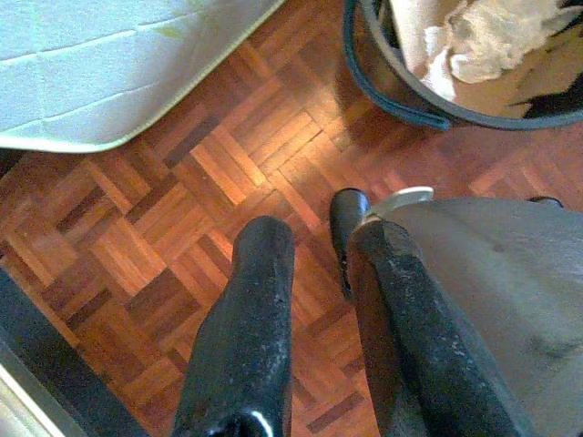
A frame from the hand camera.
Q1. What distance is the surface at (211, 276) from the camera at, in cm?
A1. roughly 64.9 cm

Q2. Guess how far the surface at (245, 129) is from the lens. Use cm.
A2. roughly 61.7 cm

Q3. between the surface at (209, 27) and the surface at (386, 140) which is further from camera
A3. the surface at (386, 140)

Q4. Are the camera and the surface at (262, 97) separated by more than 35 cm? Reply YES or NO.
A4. YES

